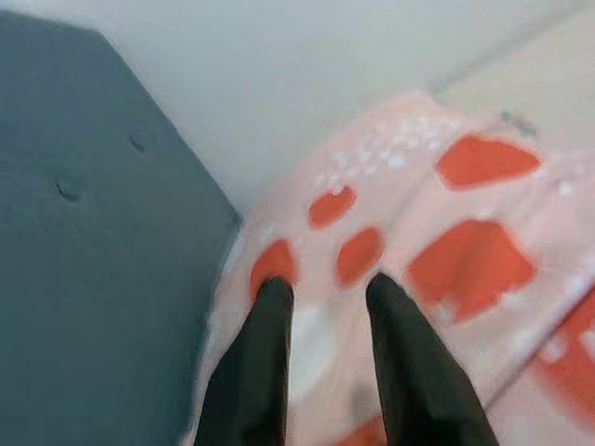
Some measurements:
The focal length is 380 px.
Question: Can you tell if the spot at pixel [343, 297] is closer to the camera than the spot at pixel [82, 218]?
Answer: yes

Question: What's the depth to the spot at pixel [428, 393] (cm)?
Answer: 6.5

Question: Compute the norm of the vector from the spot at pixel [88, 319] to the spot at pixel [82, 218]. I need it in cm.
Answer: 11.0

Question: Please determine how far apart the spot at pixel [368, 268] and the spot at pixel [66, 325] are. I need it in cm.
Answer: 22.7

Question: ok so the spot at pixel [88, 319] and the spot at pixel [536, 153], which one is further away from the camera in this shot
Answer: spot at pixel [88, 319]

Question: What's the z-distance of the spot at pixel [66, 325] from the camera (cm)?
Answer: 27.4

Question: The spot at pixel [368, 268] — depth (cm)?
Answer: 18.9

